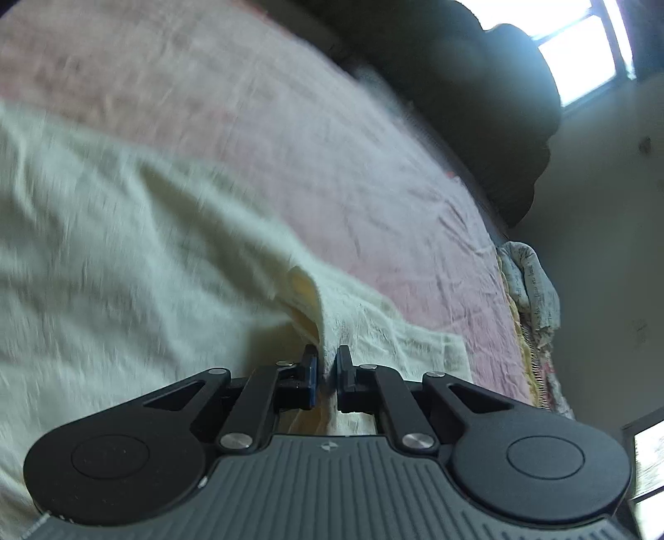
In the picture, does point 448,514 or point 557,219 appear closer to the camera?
point 448,514

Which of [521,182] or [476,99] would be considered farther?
[521,182]

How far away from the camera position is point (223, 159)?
0.205 meters

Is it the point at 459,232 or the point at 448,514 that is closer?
the point at 448,514

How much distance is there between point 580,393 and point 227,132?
193.2cm

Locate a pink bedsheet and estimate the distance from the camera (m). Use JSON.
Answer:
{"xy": [291, 124], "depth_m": 0.294}

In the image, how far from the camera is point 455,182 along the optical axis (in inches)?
29.95

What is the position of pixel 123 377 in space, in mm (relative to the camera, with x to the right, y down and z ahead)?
(-86, 41, 104)

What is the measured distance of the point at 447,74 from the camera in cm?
104.6

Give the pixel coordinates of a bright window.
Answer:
(580, 50)

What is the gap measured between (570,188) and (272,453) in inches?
89.86

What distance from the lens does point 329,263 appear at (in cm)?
24.6

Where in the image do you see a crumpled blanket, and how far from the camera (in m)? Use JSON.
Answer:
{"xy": [531, 290], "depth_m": 0.878}

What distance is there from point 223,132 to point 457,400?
9.37 inches

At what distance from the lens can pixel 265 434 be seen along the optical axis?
6.5cm

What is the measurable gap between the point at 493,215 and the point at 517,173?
0.326 meters

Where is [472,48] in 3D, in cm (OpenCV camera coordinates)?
(60.2, -97.9, 92.7)

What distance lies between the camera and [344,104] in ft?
1.423

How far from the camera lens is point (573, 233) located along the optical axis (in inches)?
58.53

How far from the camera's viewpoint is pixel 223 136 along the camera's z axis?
214 mm
